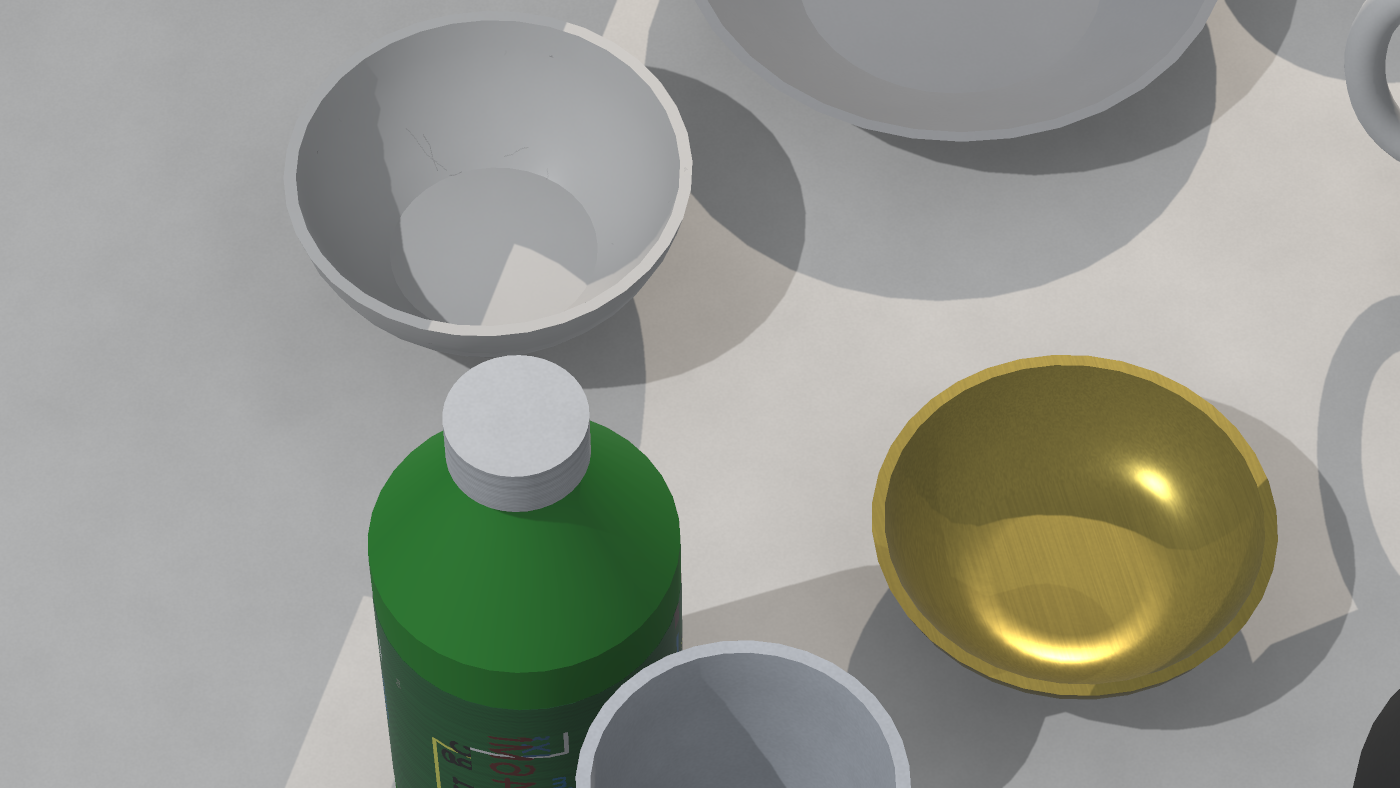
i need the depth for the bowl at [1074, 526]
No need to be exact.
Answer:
About 108 centimetres.
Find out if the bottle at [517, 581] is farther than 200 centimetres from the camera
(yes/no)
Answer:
No.
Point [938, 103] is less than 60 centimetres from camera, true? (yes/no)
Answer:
No.
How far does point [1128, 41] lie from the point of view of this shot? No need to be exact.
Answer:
I'd say 115 centimetres.
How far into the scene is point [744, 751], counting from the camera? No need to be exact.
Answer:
I'd estimate 96 centimetres.
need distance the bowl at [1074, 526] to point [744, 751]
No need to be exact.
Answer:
Estimated: 15 centimetres.
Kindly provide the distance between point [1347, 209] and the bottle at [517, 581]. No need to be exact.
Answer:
Close to 30 centimetres.
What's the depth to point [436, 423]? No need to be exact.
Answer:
110 centimetres or so.
